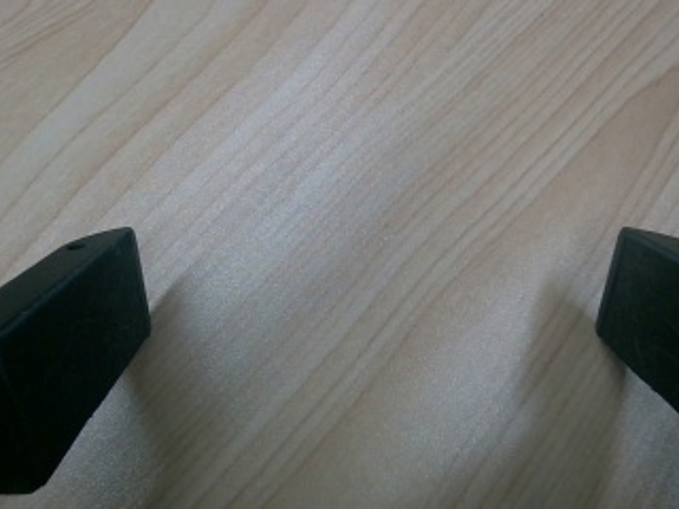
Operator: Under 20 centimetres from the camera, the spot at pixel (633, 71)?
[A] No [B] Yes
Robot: B
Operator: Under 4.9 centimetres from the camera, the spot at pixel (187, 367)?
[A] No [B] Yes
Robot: A
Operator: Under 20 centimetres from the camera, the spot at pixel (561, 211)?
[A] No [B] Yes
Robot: B
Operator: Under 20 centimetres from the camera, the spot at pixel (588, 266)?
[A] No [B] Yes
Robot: B
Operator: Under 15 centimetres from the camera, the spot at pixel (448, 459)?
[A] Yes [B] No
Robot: A
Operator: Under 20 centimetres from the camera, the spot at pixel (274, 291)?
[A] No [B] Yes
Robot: B
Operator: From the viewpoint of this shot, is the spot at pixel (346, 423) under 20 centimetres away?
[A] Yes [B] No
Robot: A
